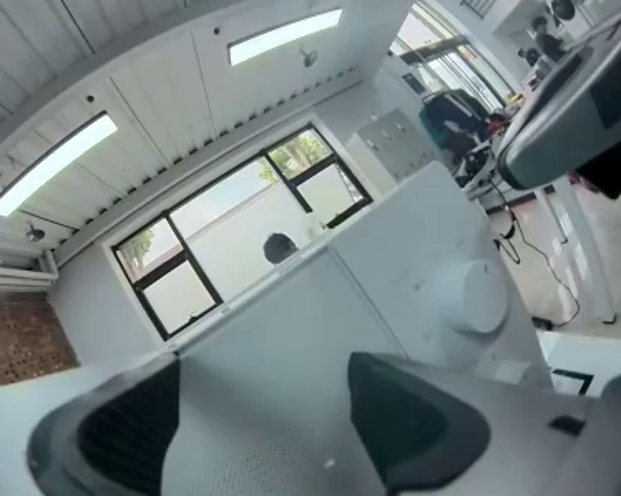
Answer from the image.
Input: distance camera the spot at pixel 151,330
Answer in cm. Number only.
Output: 262
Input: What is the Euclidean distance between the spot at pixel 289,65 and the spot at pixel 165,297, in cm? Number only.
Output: 334
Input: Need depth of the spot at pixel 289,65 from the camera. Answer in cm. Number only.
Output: 260
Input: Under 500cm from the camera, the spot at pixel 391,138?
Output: Yep
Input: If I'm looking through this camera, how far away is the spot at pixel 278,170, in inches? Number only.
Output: 135
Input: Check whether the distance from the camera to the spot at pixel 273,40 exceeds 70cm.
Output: Yep
